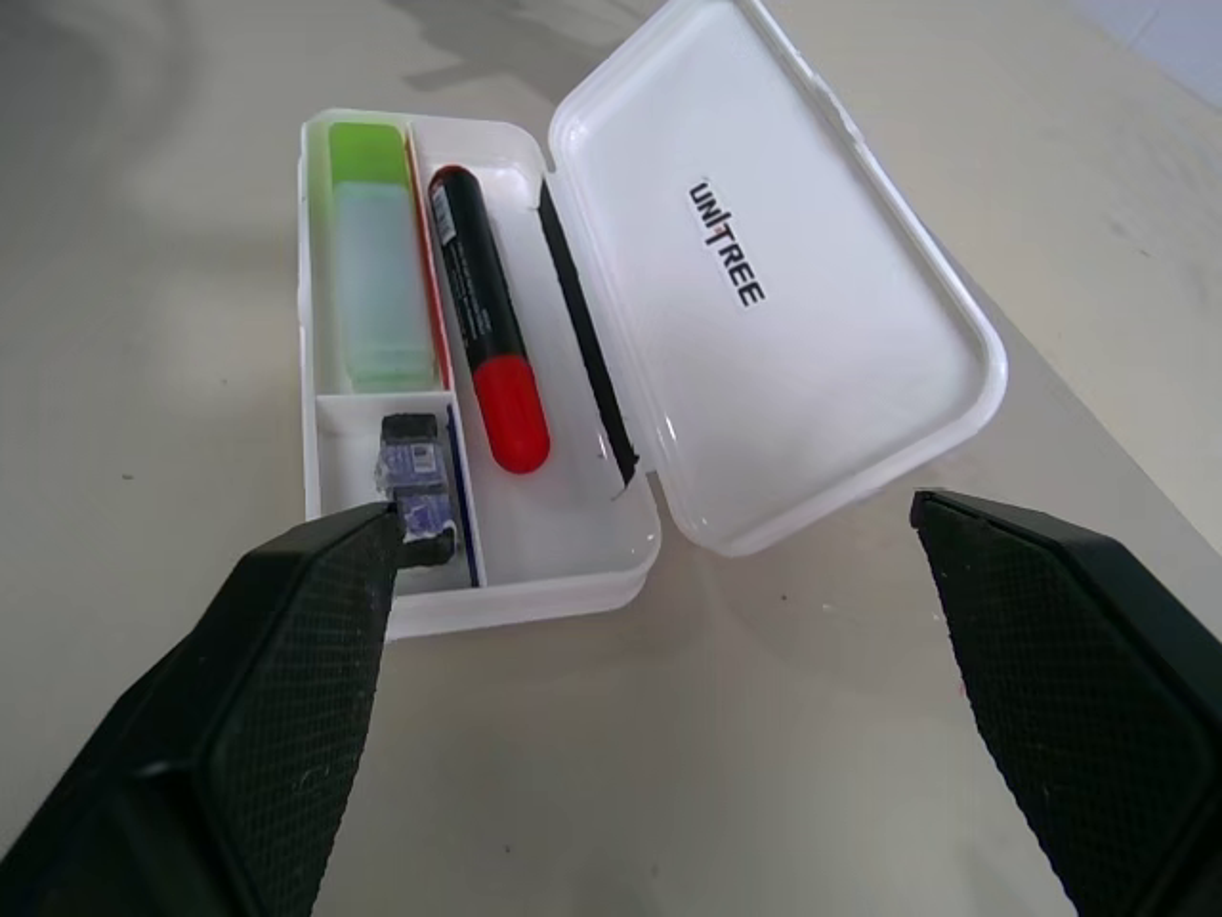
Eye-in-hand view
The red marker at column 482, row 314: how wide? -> ~1.7 cm
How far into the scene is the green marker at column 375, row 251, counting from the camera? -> ~24.4 cm
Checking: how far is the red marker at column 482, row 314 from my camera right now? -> ~22.6 cm
